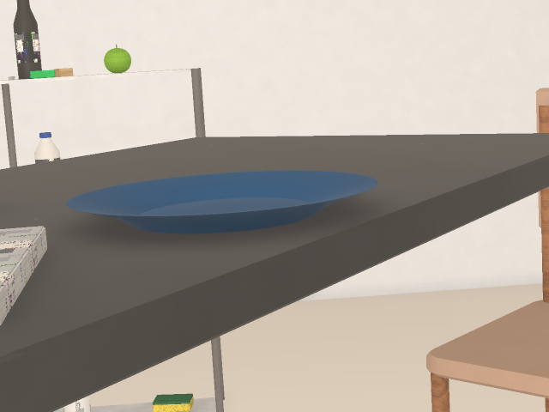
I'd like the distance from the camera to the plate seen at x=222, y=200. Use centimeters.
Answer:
72.4
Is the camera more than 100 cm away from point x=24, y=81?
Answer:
yes
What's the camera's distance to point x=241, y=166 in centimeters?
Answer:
98.4
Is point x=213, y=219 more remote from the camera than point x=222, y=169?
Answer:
no
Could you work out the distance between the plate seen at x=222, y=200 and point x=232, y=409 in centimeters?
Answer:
201.9
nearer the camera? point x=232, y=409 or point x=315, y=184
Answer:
point x=315, y=184
